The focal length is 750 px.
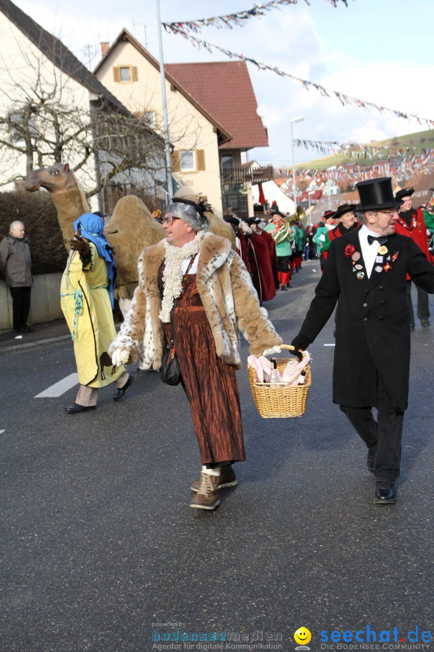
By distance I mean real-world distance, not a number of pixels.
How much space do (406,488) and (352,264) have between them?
4.68 feet

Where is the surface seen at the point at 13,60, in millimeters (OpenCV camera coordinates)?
(-7415, -9678, 27234)

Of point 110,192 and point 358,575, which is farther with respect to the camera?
point 110,192

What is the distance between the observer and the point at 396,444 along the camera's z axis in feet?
14.5

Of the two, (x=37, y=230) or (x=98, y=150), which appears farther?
(x=98, y=150)

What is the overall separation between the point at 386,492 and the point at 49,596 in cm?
199

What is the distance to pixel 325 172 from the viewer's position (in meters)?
48.2

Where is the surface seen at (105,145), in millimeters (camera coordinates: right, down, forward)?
(-2712, -4387, 18219)

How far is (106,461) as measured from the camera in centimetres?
565

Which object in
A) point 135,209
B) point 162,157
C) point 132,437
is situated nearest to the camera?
point 132,437

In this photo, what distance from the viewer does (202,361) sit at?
452cm

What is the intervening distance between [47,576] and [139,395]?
167 inches

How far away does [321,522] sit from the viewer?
4.18m

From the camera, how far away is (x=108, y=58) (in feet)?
130

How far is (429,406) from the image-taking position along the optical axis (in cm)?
659

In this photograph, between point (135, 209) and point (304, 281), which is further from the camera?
point (304, 281)

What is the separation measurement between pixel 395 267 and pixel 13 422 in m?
4.23

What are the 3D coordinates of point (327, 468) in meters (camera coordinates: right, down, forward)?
(0.76, 0.97, 5.11)

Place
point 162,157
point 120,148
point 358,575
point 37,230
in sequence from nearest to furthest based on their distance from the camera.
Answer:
point 358,575 → point 37,230 → point 120,148 → point 162,157

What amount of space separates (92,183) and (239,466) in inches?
936

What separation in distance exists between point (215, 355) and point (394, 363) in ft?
3.50

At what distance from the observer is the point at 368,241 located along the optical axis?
4.54 m

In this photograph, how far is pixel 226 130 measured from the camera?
46406 mm
